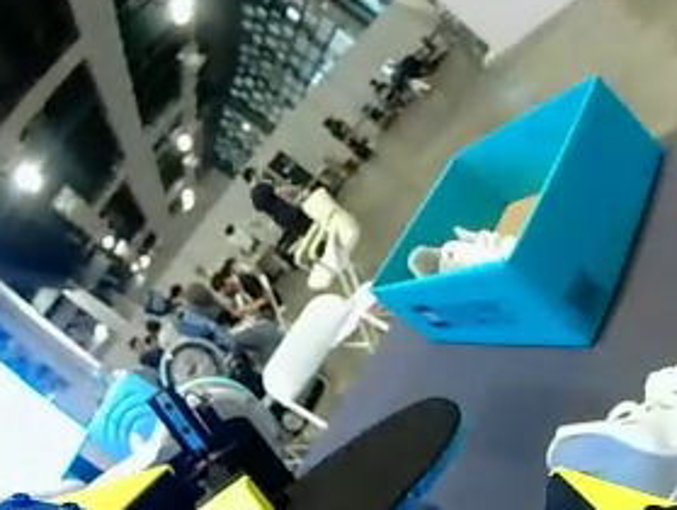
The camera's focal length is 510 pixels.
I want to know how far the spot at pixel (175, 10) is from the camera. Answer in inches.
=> approximately 272.8 inches
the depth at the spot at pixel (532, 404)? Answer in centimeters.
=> approximately 50.6 centimeters
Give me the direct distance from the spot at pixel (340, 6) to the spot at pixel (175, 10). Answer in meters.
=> approximately 2.523 meters
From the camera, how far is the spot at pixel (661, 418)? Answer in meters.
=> approximately 0.216 meters
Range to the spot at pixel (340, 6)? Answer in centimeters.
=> approximately 722.0 centimeters
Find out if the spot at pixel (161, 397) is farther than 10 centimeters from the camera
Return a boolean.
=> true
